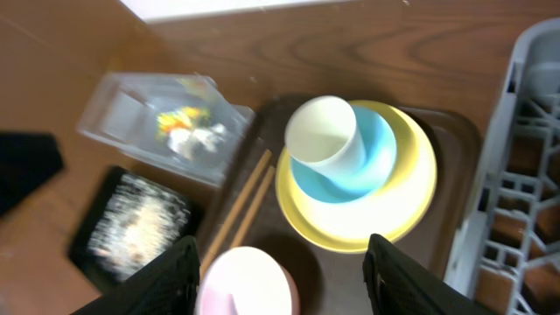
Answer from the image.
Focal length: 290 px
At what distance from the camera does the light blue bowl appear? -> 0.327 m.
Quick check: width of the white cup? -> 0.072 m.
